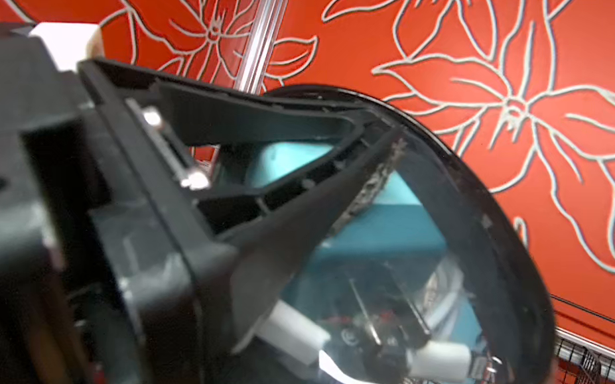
Relative to the camera, is the spot at (465, 49) farther off than the spot at (261, 153)? Reply YES or NO. Answer: YES.
What distance is the spot at (476, 115) from the camera at? Answer: 669 mm.
Does the spot at (488, 152) fall at a range of less than 300 mm from the camera? Reply YES or NO. Answer: NO.
Compute the depth of the spot at (387, 46) in camera coordinates. Answer: 732 mm.
What's the distance between the spot at (261, 153) and the spot at (488, 152)? Answer: 590 mm.
